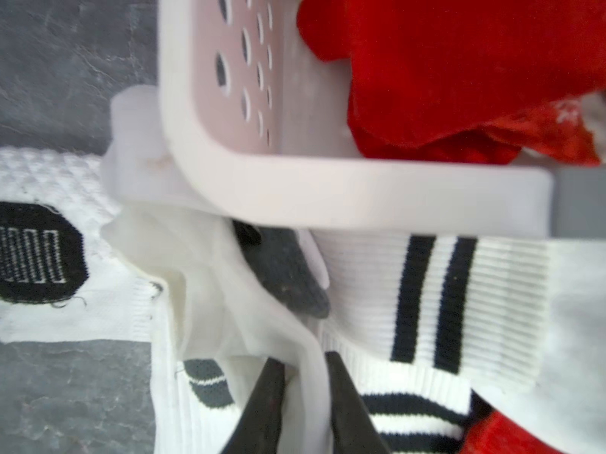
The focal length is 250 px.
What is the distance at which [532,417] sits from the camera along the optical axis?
10.5cm

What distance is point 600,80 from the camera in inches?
2.44

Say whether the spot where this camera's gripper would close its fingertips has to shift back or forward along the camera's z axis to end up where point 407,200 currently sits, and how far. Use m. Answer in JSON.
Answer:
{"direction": "back", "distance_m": 0.053}

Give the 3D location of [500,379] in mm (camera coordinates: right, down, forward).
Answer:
(78, 57, 104)

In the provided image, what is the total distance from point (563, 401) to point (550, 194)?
0.103 m

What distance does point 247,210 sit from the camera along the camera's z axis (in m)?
0.043

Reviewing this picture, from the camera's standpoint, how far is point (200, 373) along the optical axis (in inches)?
4.48

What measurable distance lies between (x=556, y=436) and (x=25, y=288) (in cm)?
23.2

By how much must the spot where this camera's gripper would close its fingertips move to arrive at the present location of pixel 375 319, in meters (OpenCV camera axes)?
(0.032, -0.014, 0.011)

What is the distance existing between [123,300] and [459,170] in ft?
0.477

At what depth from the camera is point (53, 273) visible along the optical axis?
11.5 centimetres

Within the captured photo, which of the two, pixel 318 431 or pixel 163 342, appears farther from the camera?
pixel 163 342

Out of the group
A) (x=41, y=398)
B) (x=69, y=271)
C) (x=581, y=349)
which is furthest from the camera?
(x=41, y=398)

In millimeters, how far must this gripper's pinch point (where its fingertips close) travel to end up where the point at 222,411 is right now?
53

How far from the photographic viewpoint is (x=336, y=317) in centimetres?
11.2

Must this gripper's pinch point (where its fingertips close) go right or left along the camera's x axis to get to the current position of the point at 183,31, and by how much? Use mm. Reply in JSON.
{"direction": "left", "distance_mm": 18}

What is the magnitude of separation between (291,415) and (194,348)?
39 millimetres

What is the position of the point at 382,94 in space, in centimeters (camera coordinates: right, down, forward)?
(2.6, -4.0, 8.2)

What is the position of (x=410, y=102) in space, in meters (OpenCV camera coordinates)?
(0.033, -0.036, 0.079)

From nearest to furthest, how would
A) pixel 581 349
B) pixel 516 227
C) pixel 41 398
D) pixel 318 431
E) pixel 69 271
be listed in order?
pixel 516 227 → pixel 318 431 → pixel 581 349 → pixel 69 271 → pixel 41 398

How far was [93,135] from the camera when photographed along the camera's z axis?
127 millimetres

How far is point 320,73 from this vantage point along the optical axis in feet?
0.386

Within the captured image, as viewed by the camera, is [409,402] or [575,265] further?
[409,402]

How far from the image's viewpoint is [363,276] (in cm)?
10.3

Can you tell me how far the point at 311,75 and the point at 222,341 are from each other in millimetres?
112

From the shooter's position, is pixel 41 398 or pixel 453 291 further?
pixel 41 398

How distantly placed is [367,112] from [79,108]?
14.3 centimetres
